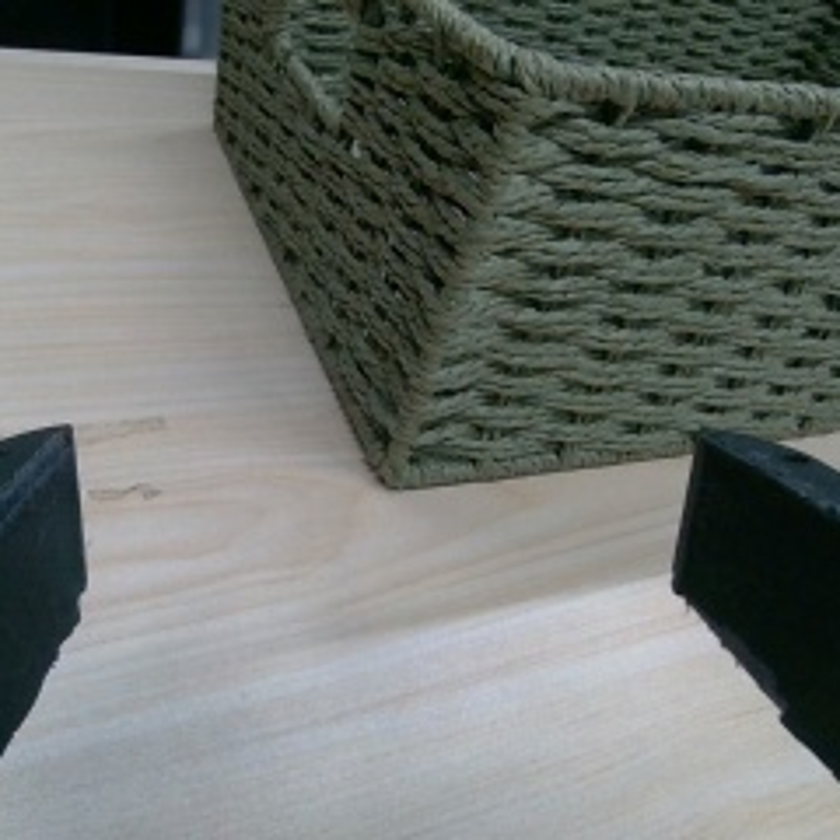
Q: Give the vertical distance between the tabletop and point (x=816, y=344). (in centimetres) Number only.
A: 4.4
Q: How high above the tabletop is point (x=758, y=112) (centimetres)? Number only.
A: 11.6
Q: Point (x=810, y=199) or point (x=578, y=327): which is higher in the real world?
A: point (x=810, y=199)
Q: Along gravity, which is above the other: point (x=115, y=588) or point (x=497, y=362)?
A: point (x=497, y=362)
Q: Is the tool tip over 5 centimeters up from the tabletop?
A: yes
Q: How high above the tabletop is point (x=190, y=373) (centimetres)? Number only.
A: 0.0
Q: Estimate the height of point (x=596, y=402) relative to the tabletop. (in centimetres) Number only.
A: 2.8
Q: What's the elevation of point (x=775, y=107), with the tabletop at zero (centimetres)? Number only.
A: 11.7
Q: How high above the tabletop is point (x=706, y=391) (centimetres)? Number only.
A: 2.9
